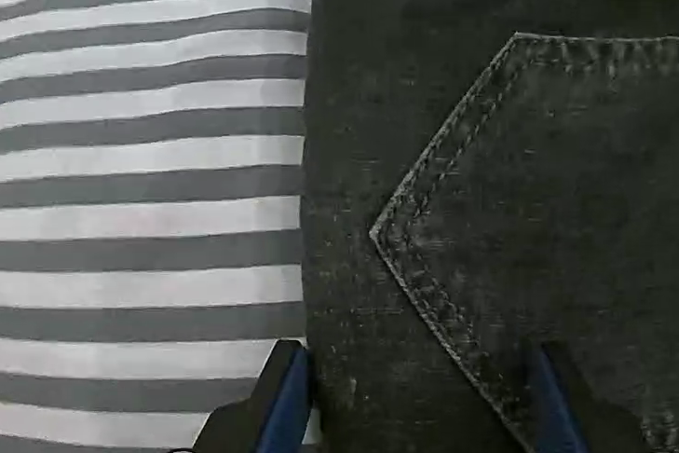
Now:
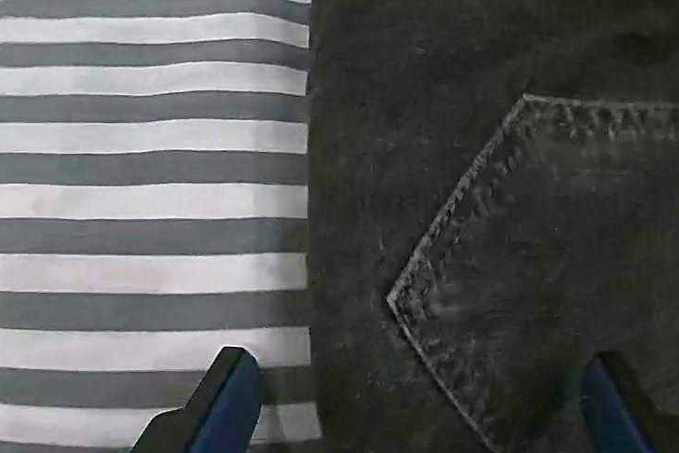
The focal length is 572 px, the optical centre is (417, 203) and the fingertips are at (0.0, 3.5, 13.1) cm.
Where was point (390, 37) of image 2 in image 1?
out of view
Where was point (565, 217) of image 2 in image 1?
[559, 154]
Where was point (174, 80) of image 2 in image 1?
[190, 50]
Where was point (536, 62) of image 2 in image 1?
[531, 3]
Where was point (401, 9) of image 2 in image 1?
out of view
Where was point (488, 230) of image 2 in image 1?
[475, 165]
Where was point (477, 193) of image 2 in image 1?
[464, 129]
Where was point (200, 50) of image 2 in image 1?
[214, 22]
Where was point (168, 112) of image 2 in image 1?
[184, 77]
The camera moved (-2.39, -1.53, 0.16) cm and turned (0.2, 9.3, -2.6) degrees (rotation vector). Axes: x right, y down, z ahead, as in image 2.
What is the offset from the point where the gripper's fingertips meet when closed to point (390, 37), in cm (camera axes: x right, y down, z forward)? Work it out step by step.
Same point in image 1: out of view, so can't triangulate
Depth by eye ~ 14.4 cm
Right of the camera = (x - centre x) * depth / focal length = (390 - 417) * 14.4 / 572 = -0.7 cm
Down from the camera = (y - centre y) * depth / focal length = (37 - 203) * 14.4 / 572 = -4.2 cm
From the fingertips = (right, down, depth) - fingertips = (-0.7, -4.2, 14.4) - (0.0, 3.5, 13.1) = (-0.7, -7.7, 1.3) cm
Between the fingers? no
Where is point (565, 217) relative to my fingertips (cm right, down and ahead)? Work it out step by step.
Same point in image 1: (559, 154)
Lens distortion: small
Without the rotation = (559, 154) rotated by (-0.2, -9.3, 2.6) degrees = (465, 162)
Shift in x = 465 - 565 = -100 px
Pixels from centre = 465 - 417 = 48 px
Depth = (focal length * move right - pixels from centre * move ahead) / shift = (572 * (-2.39) - 48 * 0.16) / (-100) = (-1367.08 - 7.68) / (-100) = -1374.76 / (-100) = 13.7 cm
Right of the camera = (x - centre x) * depth / focal length = (565 - 417) * 13.7 / 572 = 3.5 cm
Down from the camera = (y - centre y) * depth / focal length = (217 - 203) * 13.7 / 572 = 0.3 cm
From the fingertips = (right, down, depth) - fingertips = (3.5, 0.3, 13.7) - (0.0, 3.5, 13.1) = (3.5, -3.2, 0.6) cm
Between the fingers? no
